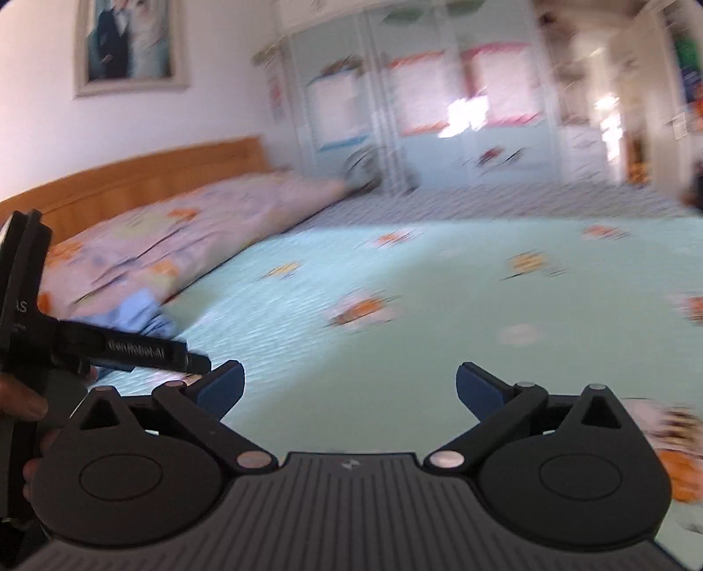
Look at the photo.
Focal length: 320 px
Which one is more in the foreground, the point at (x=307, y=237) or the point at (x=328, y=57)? the point at (x=307, y=237)
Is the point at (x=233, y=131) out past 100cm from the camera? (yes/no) yes
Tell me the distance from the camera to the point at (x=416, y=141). roughly 238cm
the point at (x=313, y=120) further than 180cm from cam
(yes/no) yes
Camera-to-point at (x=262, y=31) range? roughly 206cm
